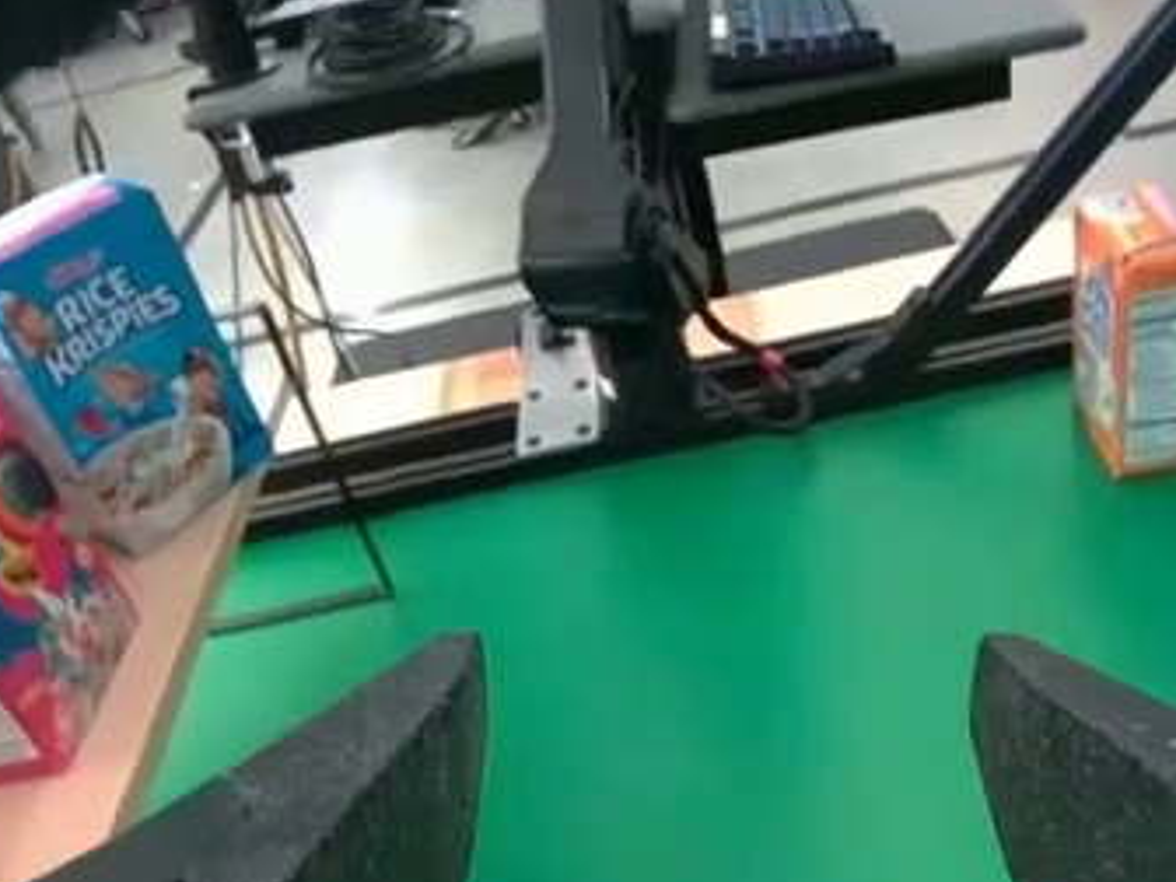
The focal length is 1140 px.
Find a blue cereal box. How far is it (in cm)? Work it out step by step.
Pixel: (64, 285)
Edge pixels: (10, 210), (215, 498)
Size in pixels = √((215 - 10)² + (498 - 210)²) = 354 px
Actual size ≈ 12.7 cm
Distance = focal length × actual size / size in pixels = 1140 × 12.7 / 354 = 40.9 cm
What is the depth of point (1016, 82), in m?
3.104
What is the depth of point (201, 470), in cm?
44.5
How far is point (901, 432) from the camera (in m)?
0.636
